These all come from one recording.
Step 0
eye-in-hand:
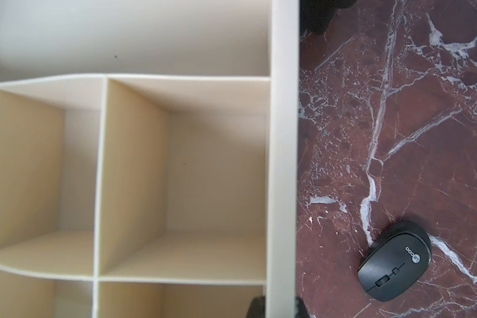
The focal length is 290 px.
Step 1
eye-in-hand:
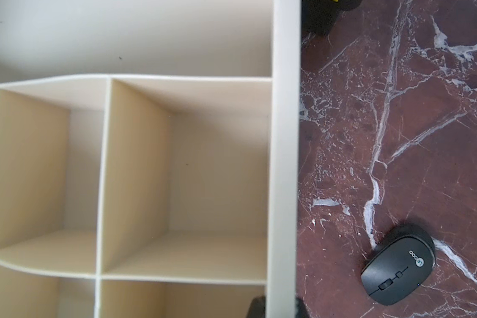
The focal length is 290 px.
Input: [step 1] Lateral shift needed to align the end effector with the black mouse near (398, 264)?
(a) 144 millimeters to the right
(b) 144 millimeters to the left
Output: a
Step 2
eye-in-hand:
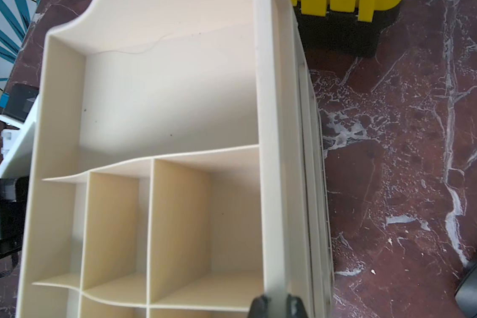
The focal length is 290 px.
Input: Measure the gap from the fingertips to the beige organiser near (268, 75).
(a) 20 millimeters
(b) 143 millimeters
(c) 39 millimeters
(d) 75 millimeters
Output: d
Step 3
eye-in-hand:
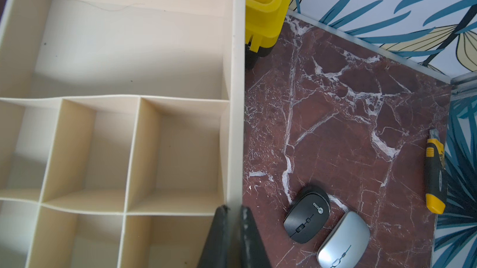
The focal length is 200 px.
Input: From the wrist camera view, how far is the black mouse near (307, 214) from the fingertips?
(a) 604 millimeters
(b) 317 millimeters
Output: b
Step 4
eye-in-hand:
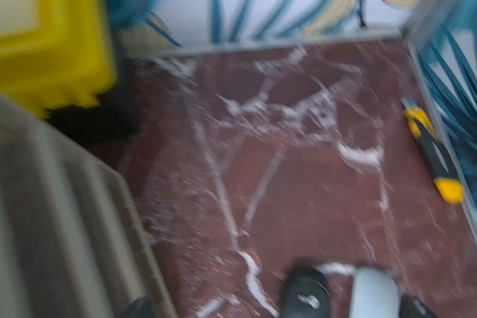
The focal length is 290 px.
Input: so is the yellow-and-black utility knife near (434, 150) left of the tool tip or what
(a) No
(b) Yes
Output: a
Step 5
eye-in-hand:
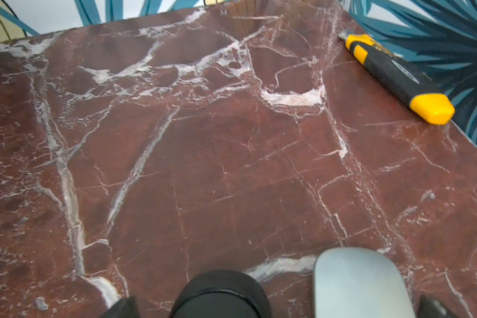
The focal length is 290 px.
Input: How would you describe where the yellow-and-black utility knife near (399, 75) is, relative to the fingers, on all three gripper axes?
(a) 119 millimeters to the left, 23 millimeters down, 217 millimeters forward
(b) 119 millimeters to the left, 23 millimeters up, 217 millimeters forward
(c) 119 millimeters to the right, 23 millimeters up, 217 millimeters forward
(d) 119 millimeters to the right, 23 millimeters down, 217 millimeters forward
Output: c
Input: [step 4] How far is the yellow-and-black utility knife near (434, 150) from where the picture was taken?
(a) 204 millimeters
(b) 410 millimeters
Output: b
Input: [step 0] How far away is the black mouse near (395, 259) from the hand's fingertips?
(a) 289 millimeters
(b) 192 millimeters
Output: a
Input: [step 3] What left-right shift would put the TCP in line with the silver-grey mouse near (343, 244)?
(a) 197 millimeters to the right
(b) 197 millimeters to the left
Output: a
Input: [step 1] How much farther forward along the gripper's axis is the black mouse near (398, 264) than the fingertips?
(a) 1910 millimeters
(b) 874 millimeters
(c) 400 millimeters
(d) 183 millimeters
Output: d
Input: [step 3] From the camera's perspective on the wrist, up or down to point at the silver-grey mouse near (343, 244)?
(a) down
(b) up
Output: a
